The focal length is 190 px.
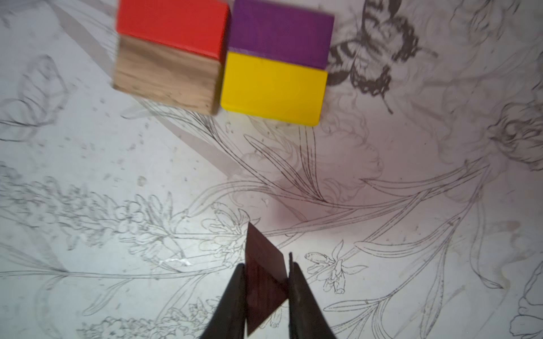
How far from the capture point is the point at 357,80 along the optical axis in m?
0.130

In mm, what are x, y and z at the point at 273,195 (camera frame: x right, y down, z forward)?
(5, 20, 137)

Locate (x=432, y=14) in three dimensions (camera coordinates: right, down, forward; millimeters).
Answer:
(111, -94, 127)

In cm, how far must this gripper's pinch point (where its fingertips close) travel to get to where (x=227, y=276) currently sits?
6.2

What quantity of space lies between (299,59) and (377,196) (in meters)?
0.104

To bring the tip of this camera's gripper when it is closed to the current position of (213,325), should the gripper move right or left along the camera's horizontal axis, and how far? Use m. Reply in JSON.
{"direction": "left", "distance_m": 0.018}

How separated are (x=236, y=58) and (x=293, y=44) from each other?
0.114 ft

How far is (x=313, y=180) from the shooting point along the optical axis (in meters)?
0.137

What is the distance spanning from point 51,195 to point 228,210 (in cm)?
12.4

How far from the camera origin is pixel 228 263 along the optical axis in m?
0.142

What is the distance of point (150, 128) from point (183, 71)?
0.045m

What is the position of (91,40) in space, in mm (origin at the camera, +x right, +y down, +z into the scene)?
(-114, -76, 123)

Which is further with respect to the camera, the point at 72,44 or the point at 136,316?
the point at 136,316

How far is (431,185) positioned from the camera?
0.139 meters

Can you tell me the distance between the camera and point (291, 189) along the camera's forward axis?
0.137 m

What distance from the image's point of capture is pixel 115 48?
124mm

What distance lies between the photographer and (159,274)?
0.463 ft

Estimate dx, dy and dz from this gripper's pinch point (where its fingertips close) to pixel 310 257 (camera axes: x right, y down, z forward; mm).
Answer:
(32, 13, 48)

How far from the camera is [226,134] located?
13.2 centimetres

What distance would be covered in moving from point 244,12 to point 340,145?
0.321 ft

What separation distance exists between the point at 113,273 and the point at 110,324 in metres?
0.039

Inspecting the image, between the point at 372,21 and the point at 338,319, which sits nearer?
the point at 372,21

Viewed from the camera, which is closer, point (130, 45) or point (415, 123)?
point (130, 45)

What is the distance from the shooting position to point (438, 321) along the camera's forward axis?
0.151m

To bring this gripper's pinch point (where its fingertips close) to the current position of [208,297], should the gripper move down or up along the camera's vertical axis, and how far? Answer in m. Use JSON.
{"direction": "down", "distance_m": 0.041}
